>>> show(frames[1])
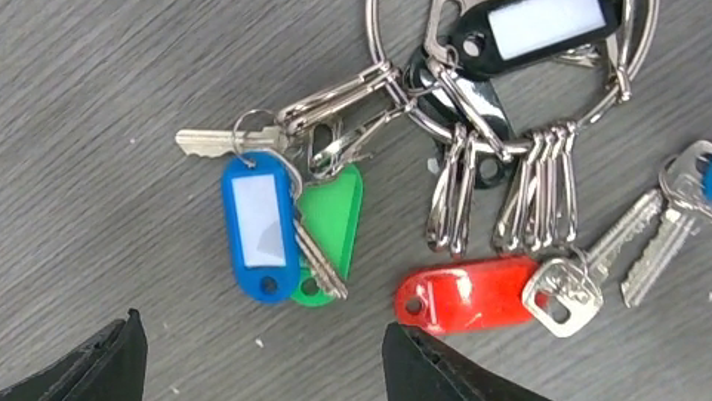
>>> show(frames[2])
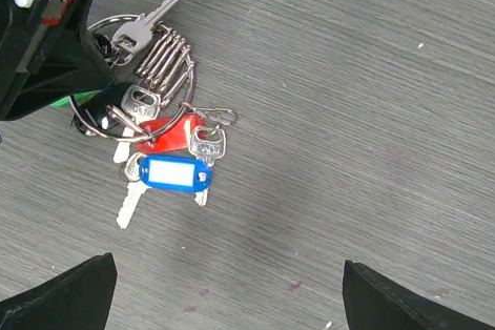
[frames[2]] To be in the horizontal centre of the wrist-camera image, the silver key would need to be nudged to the right.
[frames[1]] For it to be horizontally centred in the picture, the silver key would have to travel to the left.
